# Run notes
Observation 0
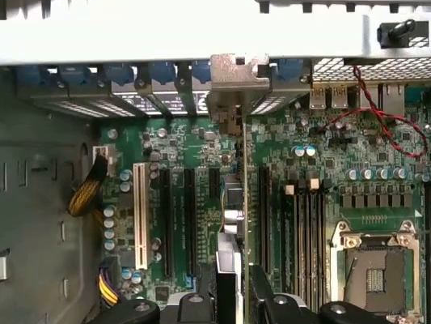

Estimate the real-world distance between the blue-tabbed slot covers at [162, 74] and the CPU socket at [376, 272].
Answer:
24.8 centimeters.
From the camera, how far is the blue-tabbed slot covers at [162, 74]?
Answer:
14.7 centimeters.
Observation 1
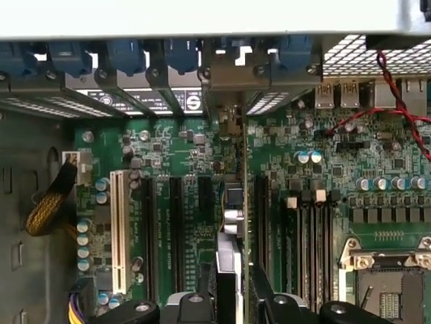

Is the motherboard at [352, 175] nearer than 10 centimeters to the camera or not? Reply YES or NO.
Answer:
NO.
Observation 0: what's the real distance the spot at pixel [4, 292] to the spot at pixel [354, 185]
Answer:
25.5 centimeters.
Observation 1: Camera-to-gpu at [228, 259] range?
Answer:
12.6 centimeters.
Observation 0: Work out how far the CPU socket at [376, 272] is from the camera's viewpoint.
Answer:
27.7 centimeters.
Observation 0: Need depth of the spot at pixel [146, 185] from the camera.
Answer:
25.8 centimeters.
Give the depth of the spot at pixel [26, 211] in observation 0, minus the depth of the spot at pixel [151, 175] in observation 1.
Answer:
-6.6 centimeters.
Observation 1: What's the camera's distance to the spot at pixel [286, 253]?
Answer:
23.8 centimeters.
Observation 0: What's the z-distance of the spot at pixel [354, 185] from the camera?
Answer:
27.4 centimeters.
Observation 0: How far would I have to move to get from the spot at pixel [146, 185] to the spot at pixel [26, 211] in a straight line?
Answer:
10.2 centimeters.
